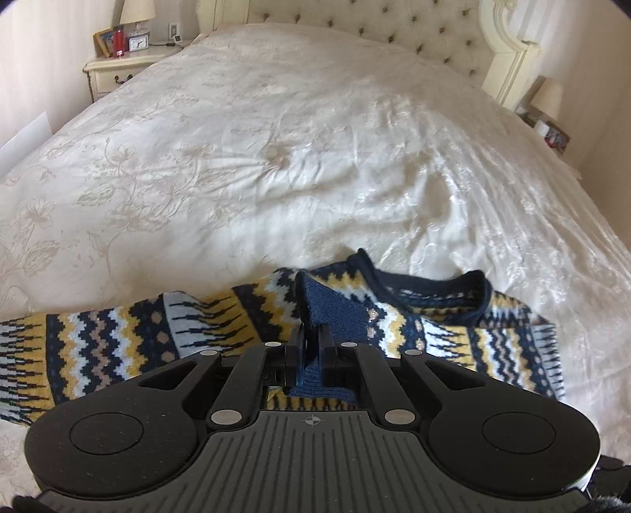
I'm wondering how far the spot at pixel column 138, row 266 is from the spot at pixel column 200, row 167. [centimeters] 17.9 cm
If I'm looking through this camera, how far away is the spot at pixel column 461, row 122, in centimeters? 78.4 cm
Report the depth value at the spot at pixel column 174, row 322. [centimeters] 22.0 cm
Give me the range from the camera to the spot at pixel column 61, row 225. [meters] 0.260 m
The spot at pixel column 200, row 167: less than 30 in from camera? yes
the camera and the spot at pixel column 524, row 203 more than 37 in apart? no
